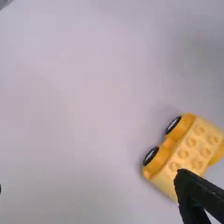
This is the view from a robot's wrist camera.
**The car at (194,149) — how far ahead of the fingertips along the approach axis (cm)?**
Along the gripper's pointing direction, the car at (194,149) lies ahead of the fingertips by 8.1 centimetres.

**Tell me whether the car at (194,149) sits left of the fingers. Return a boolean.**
false

